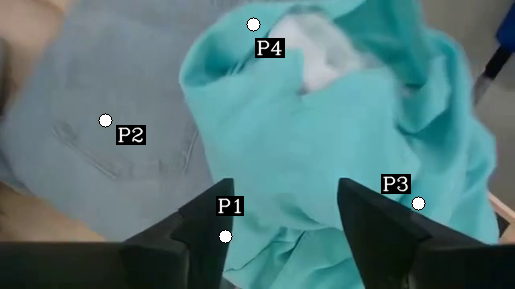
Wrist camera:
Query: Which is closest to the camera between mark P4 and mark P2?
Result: Mark P4
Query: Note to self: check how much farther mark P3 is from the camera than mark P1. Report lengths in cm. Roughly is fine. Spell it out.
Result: Eleven centimetres
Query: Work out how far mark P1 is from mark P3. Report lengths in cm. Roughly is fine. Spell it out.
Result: Eighteen centimetres
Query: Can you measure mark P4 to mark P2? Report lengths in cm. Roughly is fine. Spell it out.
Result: Sixteen centimetres
